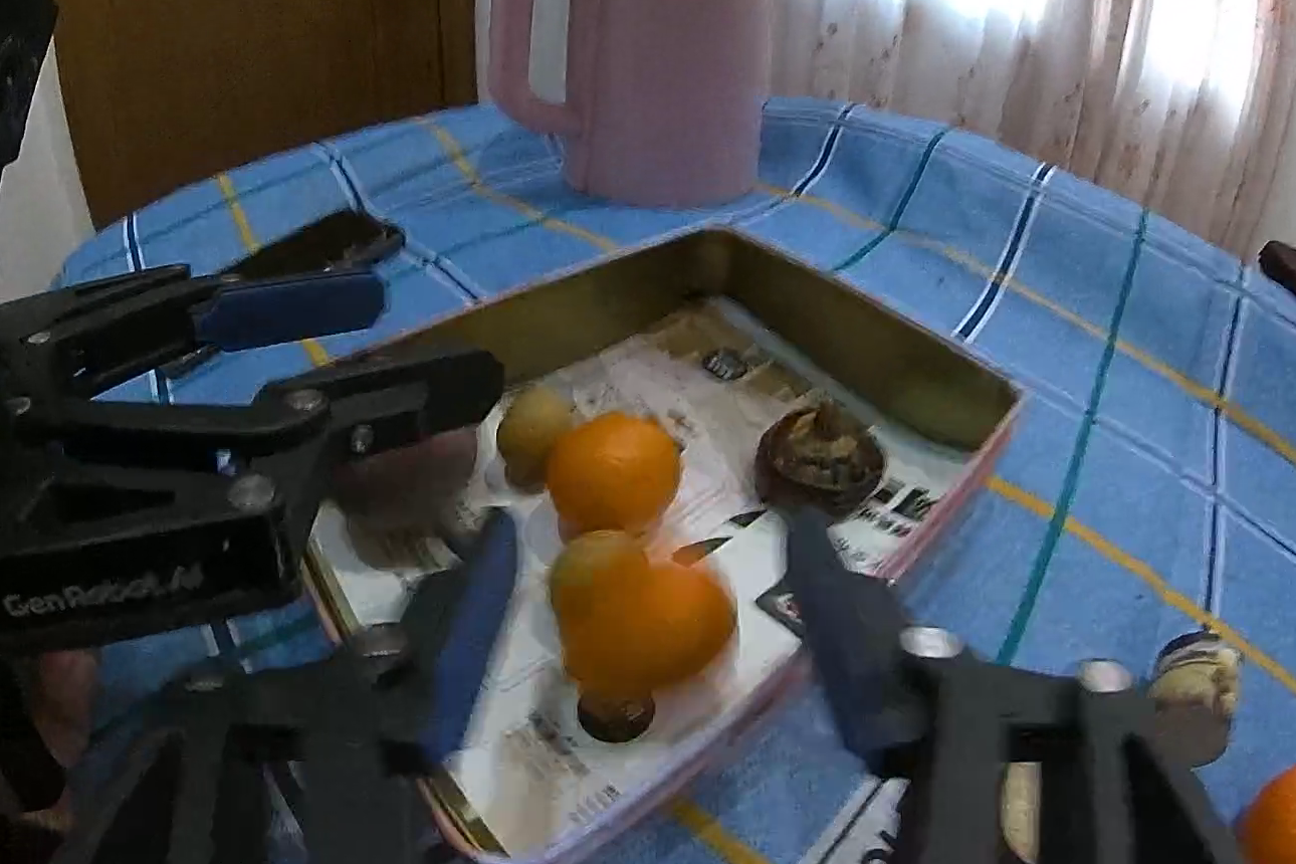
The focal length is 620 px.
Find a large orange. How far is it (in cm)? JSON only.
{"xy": [610, 469], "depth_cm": 16.6}
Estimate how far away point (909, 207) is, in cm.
36.5
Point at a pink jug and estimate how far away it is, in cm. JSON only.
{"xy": [666, 93], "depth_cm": 34.9}
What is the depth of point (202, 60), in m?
0.690
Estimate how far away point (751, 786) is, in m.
0.120
